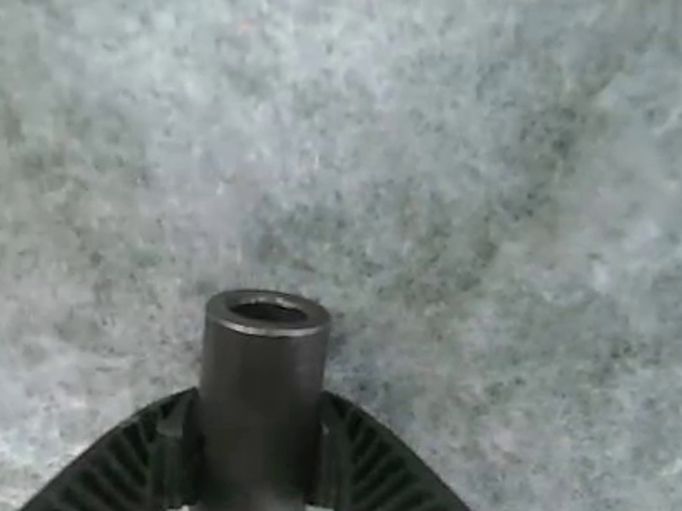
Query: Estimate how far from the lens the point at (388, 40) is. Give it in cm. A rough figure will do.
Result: around 12 cm
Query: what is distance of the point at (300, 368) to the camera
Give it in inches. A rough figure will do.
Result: around 4 in
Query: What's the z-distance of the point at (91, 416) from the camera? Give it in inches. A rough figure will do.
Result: around 5 in
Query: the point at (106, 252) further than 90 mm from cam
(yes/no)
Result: yes
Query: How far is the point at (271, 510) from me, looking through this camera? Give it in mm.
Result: around 113 mm
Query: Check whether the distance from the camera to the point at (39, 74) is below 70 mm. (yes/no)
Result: no
